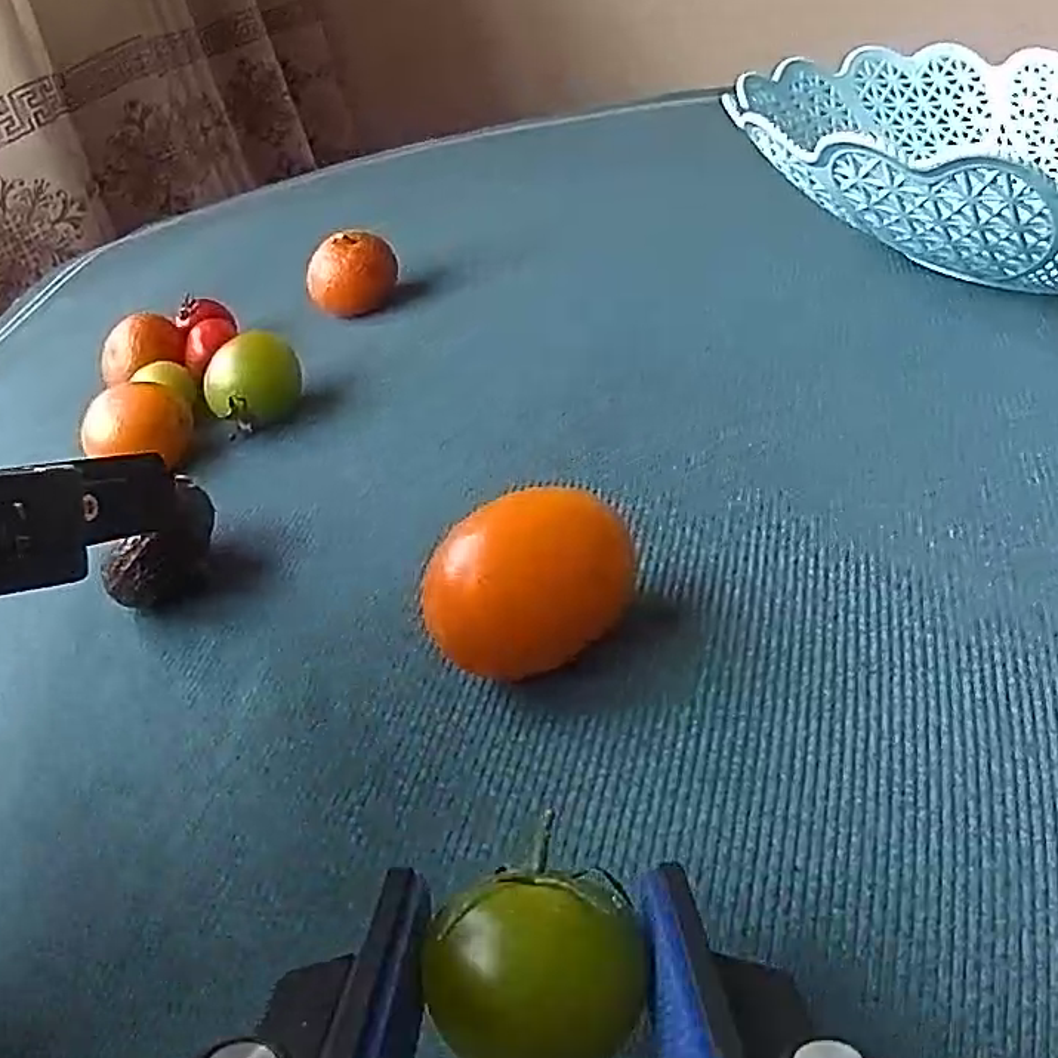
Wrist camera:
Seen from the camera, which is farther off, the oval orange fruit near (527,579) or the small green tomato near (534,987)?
the oval orange fruit
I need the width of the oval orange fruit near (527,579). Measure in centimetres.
about 4.5 centimetres
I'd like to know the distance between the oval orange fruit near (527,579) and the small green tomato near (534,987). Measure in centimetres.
about 8.7 centimetres
